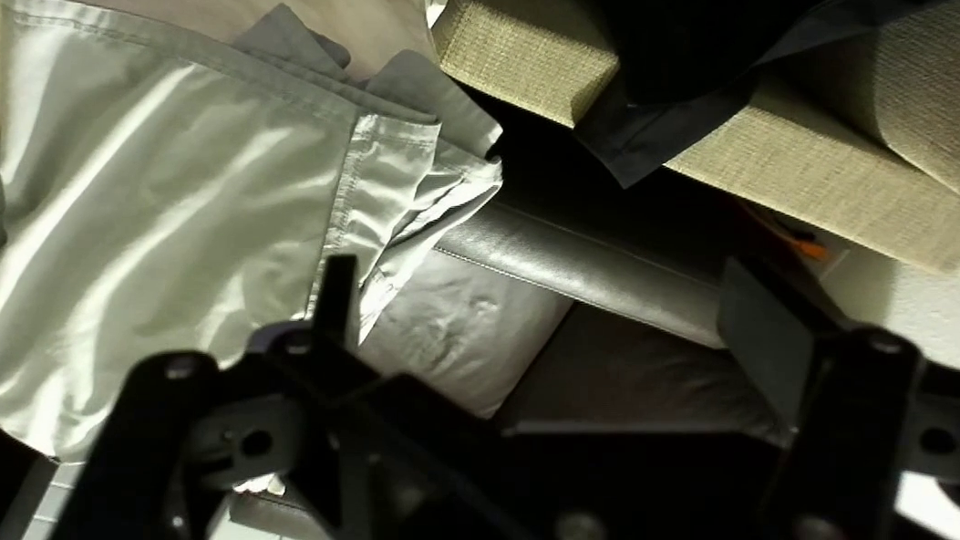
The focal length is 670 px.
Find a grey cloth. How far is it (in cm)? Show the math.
Location: (212, 164)
Opposite edges: (2, 218), (424, 256)
Apparent size = √((424 - 2)² + (256 - 218)²) = 424 px
Real size ≈ 26.2 cm
Depth = focal length · real size / apparent size = 670 · 26.2 / 424 = 41.4 cm
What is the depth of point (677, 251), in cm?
94.6
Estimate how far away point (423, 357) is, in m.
1.330
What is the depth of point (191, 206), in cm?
40.9
